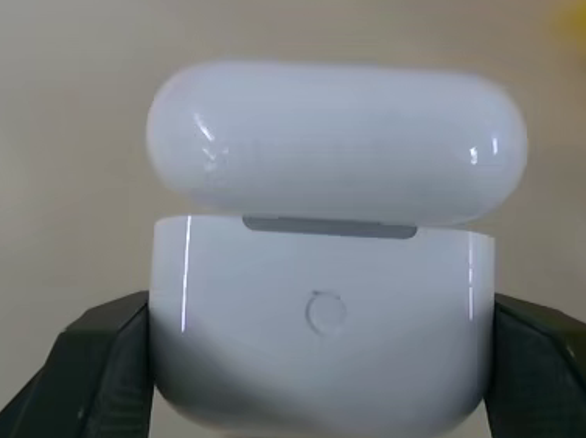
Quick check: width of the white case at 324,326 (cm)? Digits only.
4.9
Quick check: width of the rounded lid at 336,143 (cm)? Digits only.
2.1
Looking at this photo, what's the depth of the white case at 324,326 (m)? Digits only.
0.085
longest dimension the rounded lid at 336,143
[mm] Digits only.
51
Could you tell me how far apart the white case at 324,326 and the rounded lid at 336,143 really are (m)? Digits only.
0.025
